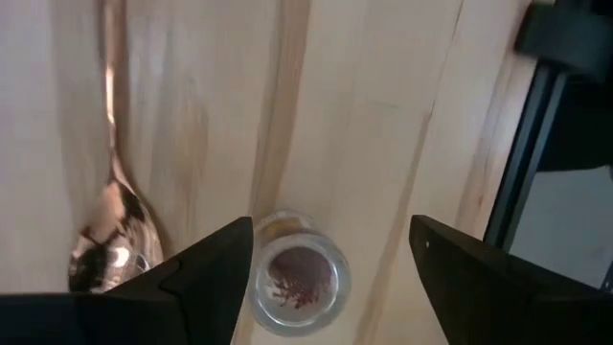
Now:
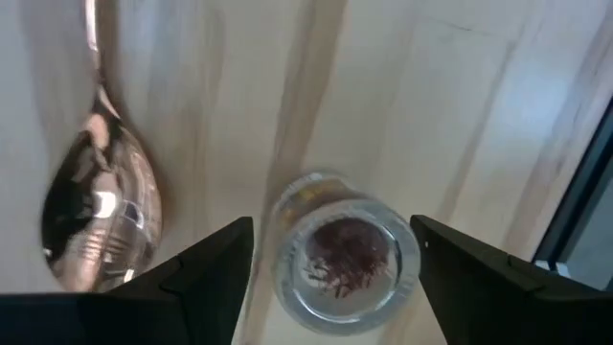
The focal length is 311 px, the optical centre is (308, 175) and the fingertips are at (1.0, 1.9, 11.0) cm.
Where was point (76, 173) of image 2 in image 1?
[94, 233]
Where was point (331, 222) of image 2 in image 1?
[288, 249]
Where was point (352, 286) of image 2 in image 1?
[304, 300]
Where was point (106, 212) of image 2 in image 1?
[121, 263]
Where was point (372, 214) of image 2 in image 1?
[319, 245]
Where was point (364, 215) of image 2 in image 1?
[313, 246]
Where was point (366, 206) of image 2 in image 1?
[316, 239]
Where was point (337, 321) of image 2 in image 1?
[294, 325]
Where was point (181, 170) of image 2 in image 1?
[177, 226]
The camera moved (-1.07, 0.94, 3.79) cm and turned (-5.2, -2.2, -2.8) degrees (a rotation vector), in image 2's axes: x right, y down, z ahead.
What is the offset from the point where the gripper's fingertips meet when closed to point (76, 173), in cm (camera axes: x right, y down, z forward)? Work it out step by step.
In image 1: (94, 233)
Lens distortion: small
With the camera's turn undone = (94, 233) rotated by (5.2, 2.2, 2.8) degrees = (112, 193)
Parallax in x = 112 − 76 = 36 px
Pixels from centre = 112 − 308 = -196 px
Depth = (focal length × move right − pixels from centre × move ahead) / parallax = (311 × (-1.07) − (-196) × 3.79) / 36 = (-332.77 − (-742.84)) / 36 = 410.07 / 36 = 11.4 cm
Right of the camera = (x − centre x) × depth / focal length = (76 − 308) × 11.4 / 311 = -8.5 cm
Down from the camera = (y − centre y) × depth / focal length = (173 − 175) × 11.4 / 311 = -0.1 cm
From the fingertips = (right, down, depth) − fingertips = (-8.5, -0.1, 11.4) − (1.0, 1.9, 11.0) = (-9.5, -2.0, 0.4) cm
Between the fingers? no
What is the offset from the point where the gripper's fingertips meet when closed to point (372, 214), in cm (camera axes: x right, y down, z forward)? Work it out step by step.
In image 1: (319, 245)
Lens distortion: small
With the camera's turn undone = (319, 245) rotated by (5.2, 2.2, 2.8) degrees = (328, 217)
Parallax in x = 328 − 372 = -44 px
Pixels from centre = 328 − 308 = 20 px
Depth = (focal length × move right − pixels from centre × move ahead) / parallax = (311 × (-1.07) − 20 × 3.79) / (-44) = (-332.77 − 75.8) / (-44) = -408.57 / (-44) = 9.3 cm
Right of the camera = (x − centre x) × depth / focal length = (372 − 308) × 9.3 / 311 = 1.9 cm
Down from the camera = (y − centre y) × depth / focal length = (214 − 175) × 9.3 / 311 = 1.2 cm
From the fingertips = (right, down, depth) − fingertips = (1.9, 1.2, 9.3) − (1.0, 1.9, 11.0) = (0.9, -0.7, -1.7) cm
Between the fingers? maybe
